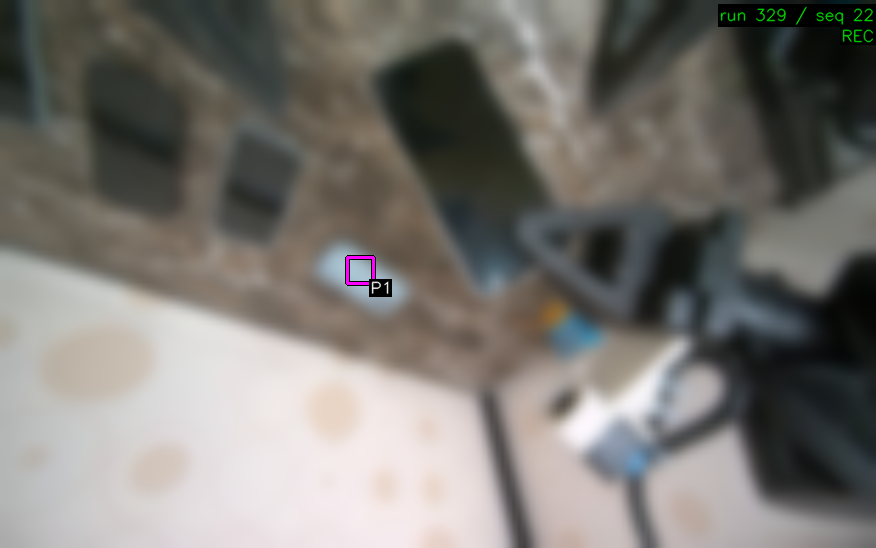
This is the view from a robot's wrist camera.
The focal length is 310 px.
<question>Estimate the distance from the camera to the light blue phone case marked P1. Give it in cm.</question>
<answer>About 48.5 cm</answer>
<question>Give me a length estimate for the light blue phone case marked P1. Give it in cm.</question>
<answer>About 15.2 cm</answer>
